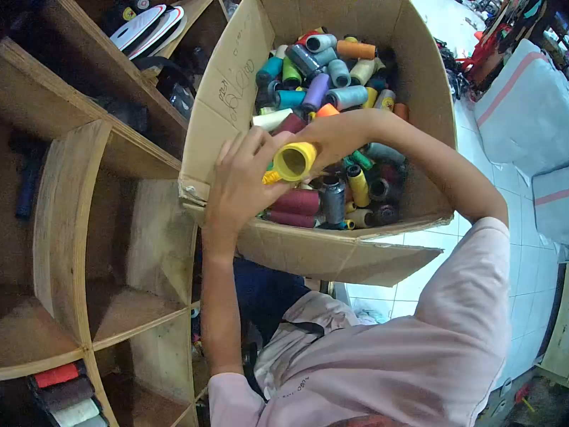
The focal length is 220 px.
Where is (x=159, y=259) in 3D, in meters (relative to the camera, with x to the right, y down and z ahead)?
(-0.326, 0.119, 0.497)

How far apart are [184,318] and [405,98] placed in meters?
0.846

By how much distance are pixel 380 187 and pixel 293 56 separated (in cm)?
41.4

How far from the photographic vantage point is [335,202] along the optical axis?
47.7 cm

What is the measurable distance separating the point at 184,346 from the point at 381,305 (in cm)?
91.5

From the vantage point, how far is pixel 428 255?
0.277 m

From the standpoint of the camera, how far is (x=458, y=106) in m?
1.091

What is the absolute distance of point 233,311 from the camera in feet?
0.957

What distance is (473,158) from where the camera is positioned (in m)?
0.967

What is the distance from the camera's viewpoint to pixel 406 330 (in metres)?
0.195

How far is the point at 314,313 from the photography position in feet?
1.525

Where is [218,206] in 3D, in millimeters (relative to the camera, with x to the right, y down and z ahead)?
(-83, -8, 266)

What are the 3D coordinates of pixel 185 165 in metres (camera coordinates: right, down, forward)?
(-0.162, -0.078, 0.326)

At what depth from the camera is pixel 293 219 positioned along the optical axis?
469 mm

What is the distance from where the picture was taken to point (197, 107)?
0.330m
